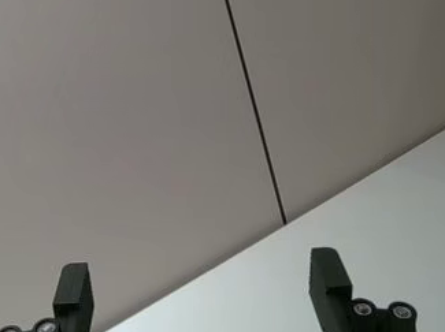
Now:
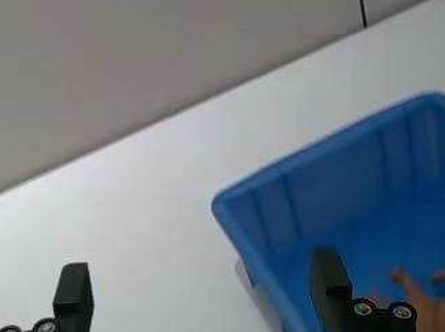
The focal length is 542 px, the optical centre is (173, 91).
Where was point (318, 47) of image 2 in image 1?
[240, 248]
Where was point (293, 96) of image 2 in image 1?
[220, 313]
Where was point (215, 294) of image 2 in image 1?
out of view
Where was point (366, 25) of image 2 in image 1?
[285, 220]
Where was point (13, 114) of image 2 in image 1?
out of view
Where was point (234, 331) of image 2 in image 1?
out of view
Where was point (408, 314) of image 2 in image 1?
on the gripper
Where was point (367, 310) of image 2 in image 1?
on the gripper
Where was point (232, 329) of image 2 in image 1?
out of view
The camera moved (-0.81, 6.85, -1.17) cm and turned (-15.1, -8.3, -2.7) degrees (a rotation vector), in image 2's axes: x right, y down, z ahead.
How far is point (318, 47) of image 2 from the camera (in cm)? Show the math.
Same point in image 1: (240, 248)
Lens distortion: small
With the camera's turn undone = (240, 248) rotated by (15.1, 8.3, 2.7) degrees = (314, 108)
Disparity in y = 108 - 47 = 61 px
Pixels from centre = 108 - 91 = 17 px
Depth = (focal length · move down - pixels from centre · move ahead) / disparity = (542 · 6.85 - 17 · (-1.17)) / 61 = (3712.7 - (-19.89)) / 61 = 3732.59 / 61 = 61.2 cm
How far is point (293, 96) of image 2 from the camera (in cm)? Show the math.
Same point in image 1: (220, 313)
Lens distortion: small
With the camera's turn undone = (220, 313) rotated by (15.1, 8.3, 2.7) degrees = (288, 166)
Disparity in y = 166 - 96 = 70 px
Pixels from centre = 166 - 91 = 75 px
Depth = (focal length · move down - pixels from centre · move ahead) / disparity = (542 · 6.85 - 75 · (-1.17)) / 70 = (3712.7 - (-87.75)) / 70 = 3800.45 / 70 = 54.3 cm
